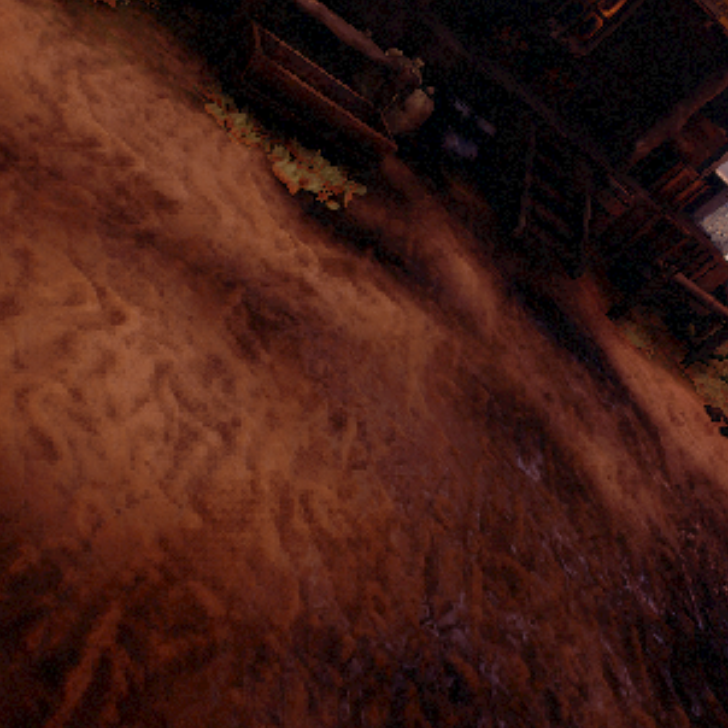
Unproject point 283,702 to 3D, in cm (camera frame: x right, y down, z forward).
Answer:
(-31, 120, 286)

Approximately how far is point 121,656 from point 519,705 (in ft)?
6.86

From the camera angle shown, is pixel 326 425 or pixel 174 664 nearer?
pixel 174 664

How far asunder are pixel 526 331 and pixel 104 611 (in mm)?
5545

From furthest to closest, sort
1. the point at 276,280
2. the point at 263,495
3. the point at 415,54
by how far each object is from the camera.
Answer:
the point at 415,54
the point at 276,280
the point at 263,495

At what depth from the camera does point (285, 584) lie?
3.23 m

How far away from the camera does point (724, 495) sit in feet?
27.1

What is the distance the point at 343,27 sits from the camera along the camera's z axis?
6538mm

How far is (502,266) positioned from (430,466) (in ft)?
13.5

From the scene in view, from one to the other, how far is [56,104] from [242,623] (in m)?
3.14

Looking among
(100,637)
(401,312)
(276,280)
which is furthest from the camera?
(401,312)

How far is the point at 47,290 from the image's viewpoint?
322 cm

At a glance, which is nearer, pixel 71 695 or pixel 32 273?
pixel 71 695

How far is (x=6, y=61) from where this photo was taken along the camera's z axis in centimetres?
411

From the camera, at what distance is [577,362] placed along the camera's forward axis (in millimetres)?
7888

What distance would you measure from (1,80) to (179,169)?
121 centimetres

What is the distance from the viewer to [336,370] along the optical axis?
15.1 feet

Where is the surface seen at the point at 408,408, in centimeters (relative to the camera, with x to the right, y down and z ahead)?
(24, 25, 488)

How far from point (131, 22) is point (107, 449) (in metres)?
4.21

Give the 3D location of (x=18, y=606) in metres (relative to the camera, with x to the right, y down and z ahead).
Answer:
(-1.08, 0.75, 2.33)

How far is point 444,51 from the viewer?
30.3 feet

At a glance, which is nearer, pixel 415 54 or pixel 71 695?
pixel 71 695

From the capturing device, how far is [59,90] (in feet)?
14.3
